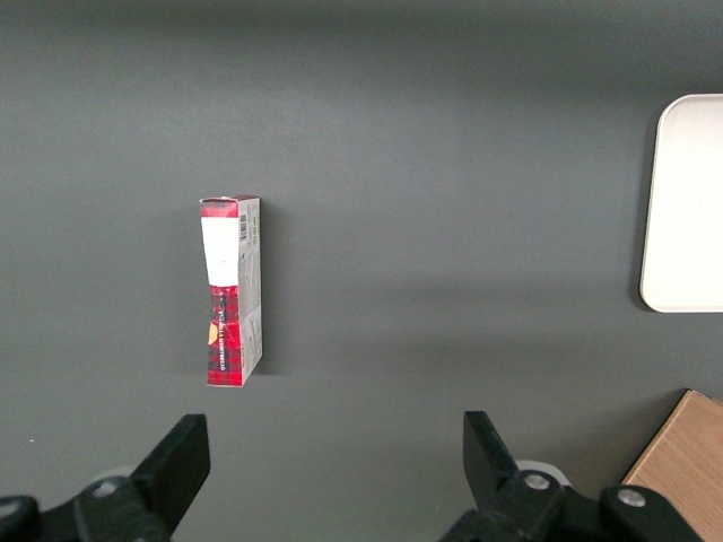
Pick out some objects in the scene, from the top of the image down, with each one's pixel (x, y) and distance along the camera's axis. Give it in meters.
1. red and white box: [231, 225]; 0.428 m
2. white tray: [682, 262]; 0.540 m
3. brown wooden block: [682, 463]; 0.540 m

